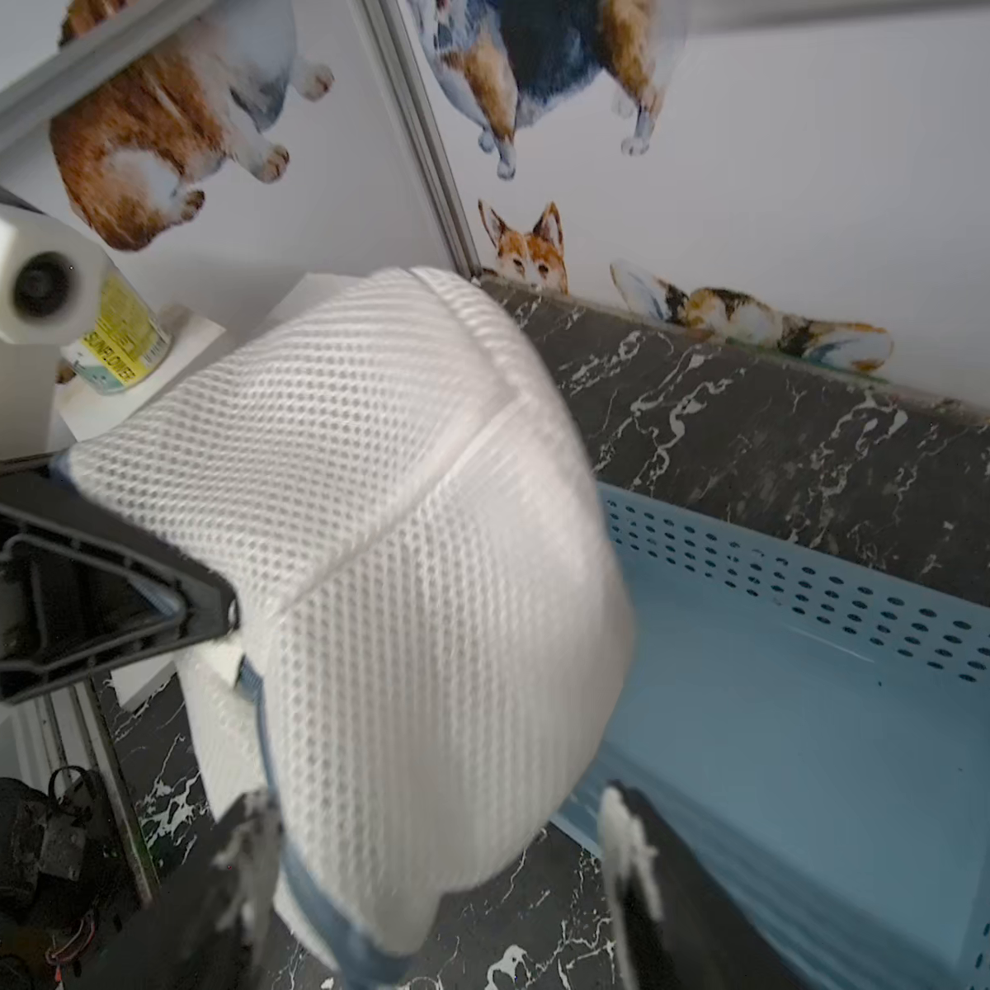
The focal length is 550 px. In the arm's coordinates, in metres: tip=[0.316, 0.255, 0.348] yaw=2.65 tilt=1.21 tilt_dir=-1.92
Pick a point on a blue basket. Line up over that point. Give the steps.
Blue basket: pixel (857, 730)
Going straight down, the gripper lands at: (635, 970)
Gap right in the image: about 0.162 m
Gap up in the image: about 0.111 m
Image right, in the arm's axes = (cos(yaw), sin(yaw)) = (cos(2.65), sin(2.65)) = (-0.882, 0.472)
Image up, in the arm's axes = (-sin(yaw), cos(yaw)) = (-0.472, -0.882)
Move = gap right * image right + gap up * image up = 0.162 * (-0.882, 0.472) + 0.111 * (-0.472, -0.882) = (-0.195, -0.021) m
Goal = tip + move = (0.316, 0.255) + (-0.195, -0.021) = (0.121, 0.234) m
Distance to move = sqrt((-0.195)^2 + (-0.021)^2) = 0.196 m
Lined up to begin with (within 0.02 m)? 0.196 >= 0.02, so no
